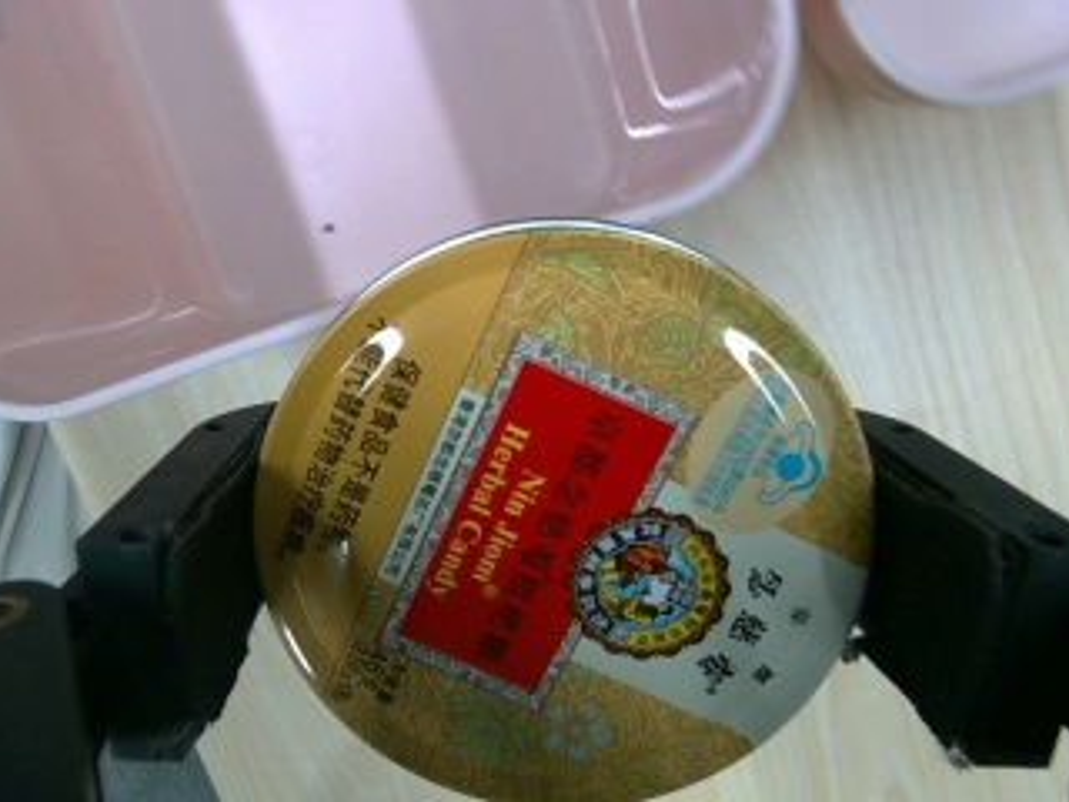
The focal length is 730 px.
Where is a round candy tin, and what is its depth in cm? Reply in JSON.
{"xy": [562, 502], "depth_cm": 7.0}
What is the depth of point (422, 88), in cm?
23.3
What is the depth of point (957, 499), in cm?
6.7
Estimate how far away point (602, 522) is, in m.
0.070
